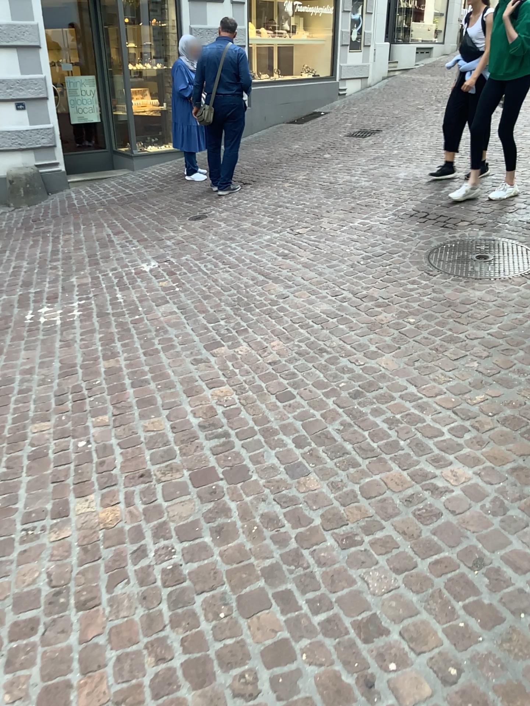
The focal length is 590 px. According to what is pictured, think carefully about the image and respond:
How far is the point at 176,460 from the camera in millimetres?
2375

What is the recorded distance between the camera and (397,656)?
1.55 m

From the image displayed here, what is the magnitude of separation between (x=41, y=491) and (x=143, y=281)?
227cm

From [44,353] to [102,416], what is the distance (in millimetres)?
928

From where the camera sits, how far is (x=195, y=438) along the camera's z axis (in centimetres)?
250

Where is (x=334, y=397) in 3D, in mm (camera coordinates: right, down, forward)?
(319, 236, 2693)

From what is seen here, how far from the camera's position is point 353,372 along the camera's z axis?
2.88m

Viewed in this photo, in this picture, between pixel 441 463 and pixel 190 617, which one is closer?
pixel 190 617

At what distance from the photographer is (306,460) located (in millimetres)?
2312

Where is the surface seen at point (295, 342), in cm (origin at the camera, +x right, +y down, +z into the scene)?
(17, -2, 321)

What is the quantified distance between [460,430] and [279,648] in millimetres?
1196

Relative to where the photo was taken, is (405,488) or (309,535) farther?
(405,488)

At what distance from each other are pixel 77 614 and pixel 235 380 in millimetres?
1362

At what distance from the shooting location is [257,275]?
416 centimetres

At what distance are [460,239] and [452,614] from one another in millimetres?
3263

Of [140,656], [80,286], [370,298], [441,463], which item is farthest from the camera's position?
[80,286]

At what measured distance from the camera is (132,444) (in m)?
2.50

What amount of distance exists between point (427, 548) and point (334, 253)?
2.85m

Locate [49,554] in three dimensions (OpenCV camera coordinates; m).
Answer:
(-0.72, 0.70, 2.00)

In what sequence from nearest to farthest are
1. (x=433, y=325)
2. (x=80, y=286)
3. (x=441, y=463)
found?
(x=441, y=463) < (x=433, y=325) < (x=80, y=286)

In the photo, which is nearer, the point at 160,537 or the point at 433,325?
the point at 160,537

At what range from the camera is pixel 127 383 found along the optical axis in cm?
297

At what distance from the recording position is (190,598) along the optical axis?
1770 millimetres
